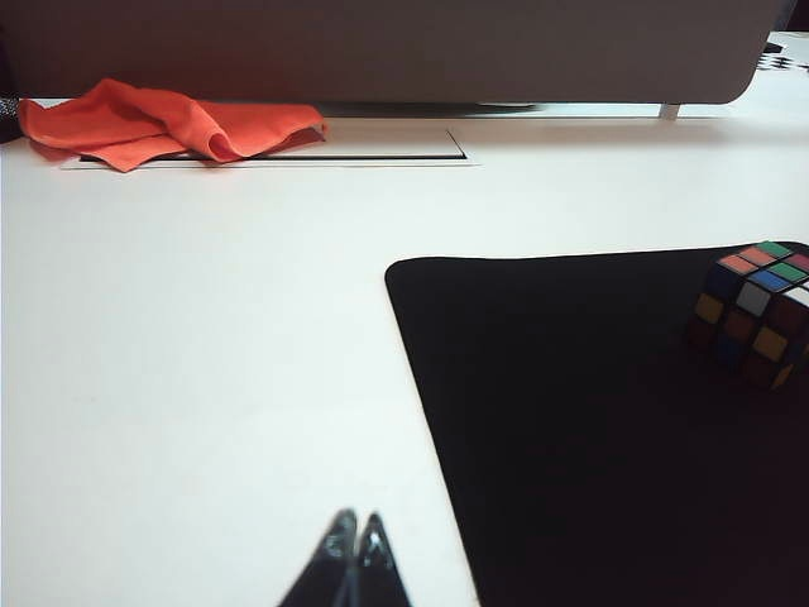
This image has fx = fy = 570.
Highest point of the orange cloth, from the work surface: 4.0 centimeters
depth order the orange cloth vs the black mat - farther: The orange cloth
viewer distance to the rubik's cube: 31.7 centimeters
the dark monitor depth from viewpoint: 64.0 centimeters
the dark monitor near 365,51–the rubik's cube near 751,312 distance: 49.4 centimeters
